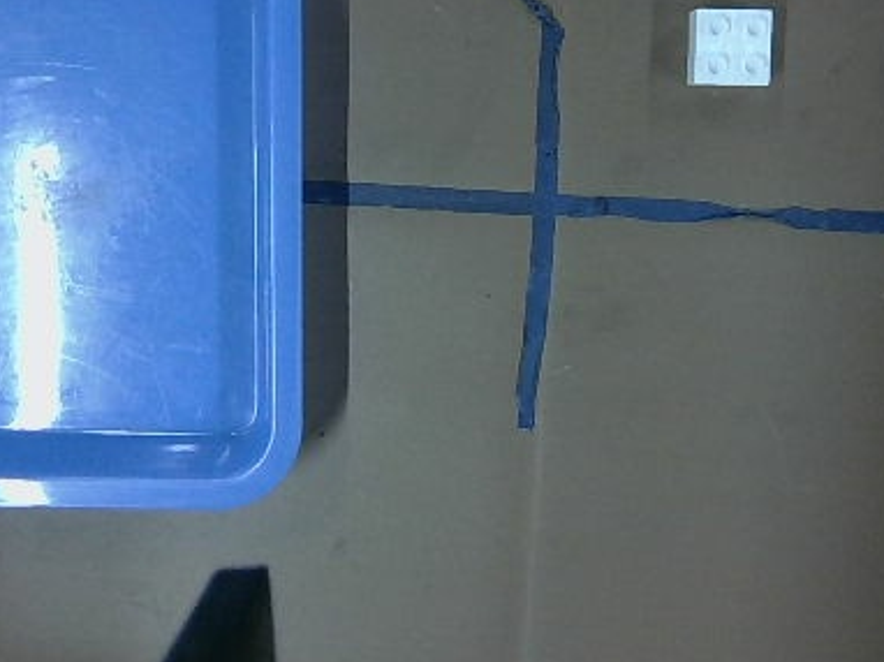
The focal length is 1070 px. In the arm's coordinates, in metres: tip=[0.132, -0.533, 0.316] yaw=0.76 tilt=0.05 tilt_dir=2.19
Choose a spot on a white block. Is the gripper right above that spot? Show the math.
White block: pixel (727, 38)
Spot straight below the gripper: (538, 300)
Error right in the picture: about 0.081 m
Error up in the picture: about 0.114 m
Picture right, in the arm's axes = (cos(yaw), sin(yaw)) = (cos(0.76), sin(0.76)) = (0.725, 0.689)
Picture up, in the arm's axes = (-sin(yaw), cos(yaw)) = (-0.689, 0.725)
Move = error right * picture right + error up * picture up = 0.081 * (0.725, 0.689) + 0.114 * (-0.689, 0.725) = (-0.020, 0.138) m
New position = tip + move = (0.132, -0.533) + (-0.020, 0.138) = (0.112, -0.395) m
Distance to move = sqrt((-0.020)^2 + 0.138^2) = 0.139 m
Lined up (within 0.02 m)? 0.139 >= 0.02, so no
